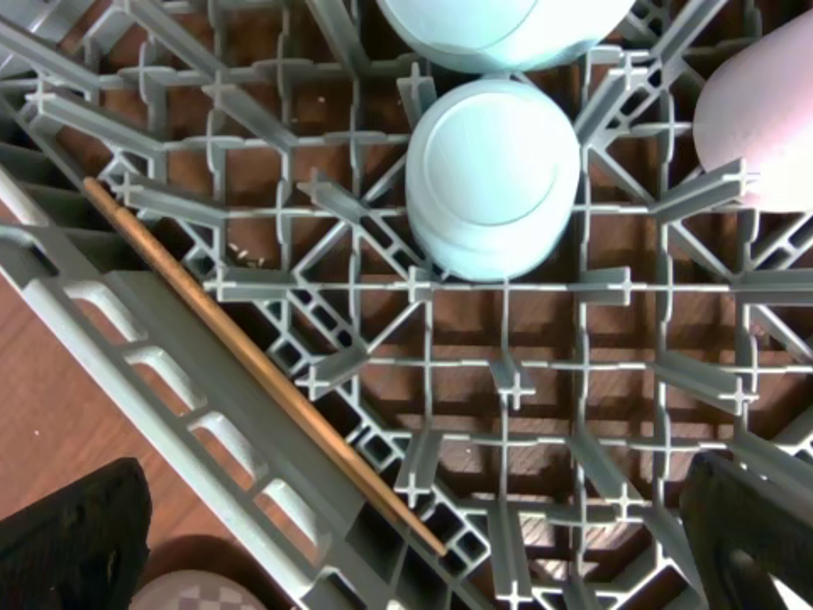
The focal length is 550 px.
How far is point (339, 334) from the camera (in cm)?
28.7
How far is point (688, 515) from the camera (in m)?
0.096
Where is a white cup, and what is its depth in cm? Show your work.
Position in the image: (493, 171)
Endpoints: (407, 180), (578, 180)
Size in pixels = 578 − 407 = 171 px
Actual size ≈ 5.6 cm
Distance = focal length × actual size / size in pixels = 550 × 5.6 / 171 = 18.0 cm
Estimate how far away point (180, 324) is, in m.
0.268
